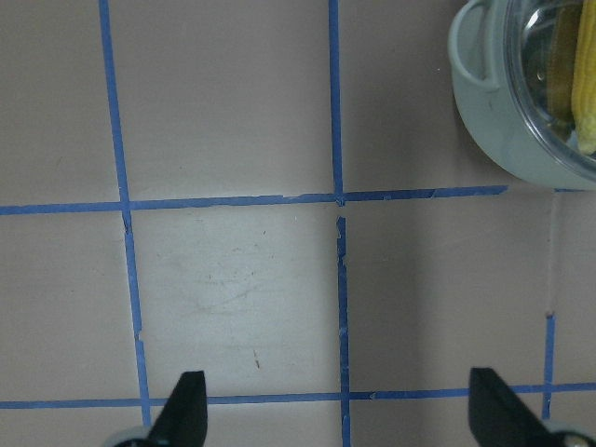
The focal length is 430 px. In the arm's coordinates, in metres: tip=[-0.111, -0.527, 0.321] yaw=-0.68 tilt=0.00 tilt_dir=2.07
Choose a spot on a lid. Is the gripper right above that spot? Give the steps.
Lid: pixel (543, 30)
Where the gripper would land: (315, 244)
Gap right in the picture ≈ 0.217 m
Gap up in the picture ≈ 0.206 m
Picture right, in the arm's axes = (cos(yaw), sin(yaw)) = (cos(-0.68), sin(-0.68)) = (0.778, -0.629)
Picture up, in the arm's axes = (-sin(yaw), cos(yaw)) = (0.629, 0.778)
Move = gap right × picture right + gap up × picture up = 0.217 × (0.778, -0.629) + 0.206 × (0.629, 0.778) = (0.298, 0.024) m
New position = tip + move = (-0.111, -0.527) + (0.298, 0.024) = (0.187, -0.503) m
Length of the move = √(0.298² + 0.024²) = 0.299 m
Lined up (within 0.02 m)? 0.299 ≥ 0.02, so no
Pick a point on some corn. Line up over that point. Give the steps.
Corn: pixel (578, 98)
Where the gripper would land: (315, 244)
Gap right in the picture ≈ 0.239 m
Gap up in the picture ≈ 0.140 m
Picture right, in the arm's axes = (cos(yaw), sin(yaw)) = (cos(-0.68), sin(-0.68)) = (0.778, -0.629)
Picture up, in the arm's axes = (-sin(yaw), cos(yaw)) = (0.629, 0.778)
Move = gap right × picture right + gap up × picture up = 0.239 × (0.778, -0.629) + 0.140 × (0.629, 0.778) = (0.274, -0.041) m
New position = tip + move = (-0.111, -0.527) + (0.274, -0.041) = (0.163, -0.568) m
Length of the move = √(0.274² + (-0.041)²) = 0.277 m
Lined up to begin with (within 0.02 m)? 0.277 ≥ 0.02, so no
